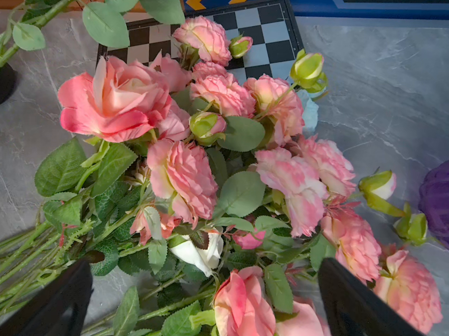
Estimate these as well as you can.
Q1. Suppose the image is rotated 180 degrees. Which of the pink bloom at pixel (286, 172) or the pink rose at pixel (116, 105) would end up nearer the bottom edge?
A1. the pink rose

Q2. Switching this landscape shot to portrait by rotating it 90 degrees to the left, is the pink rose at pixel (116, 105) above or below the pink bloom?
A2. below

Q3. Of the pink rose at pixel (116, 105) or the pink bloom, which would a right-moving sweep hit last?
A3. the pink bloom

